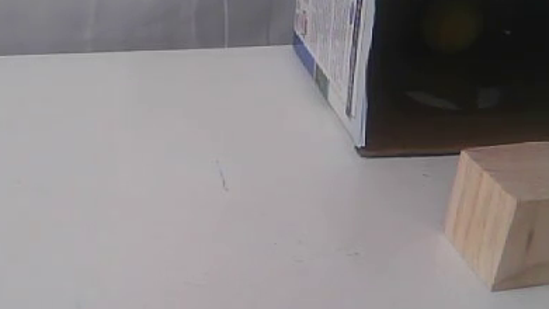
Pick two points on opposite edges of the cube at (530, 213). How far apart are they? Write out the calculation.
Actual span ~ 8.1 cm
Edge pixels: (523, 143), (538, 284)
Span in the image = sqrt((538 - 523)**2 + (284 - 143)**2) = 142 px
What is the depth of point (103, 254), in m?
0.403
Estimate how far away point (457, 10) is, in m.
0.447
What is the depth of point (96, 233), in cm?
42.1
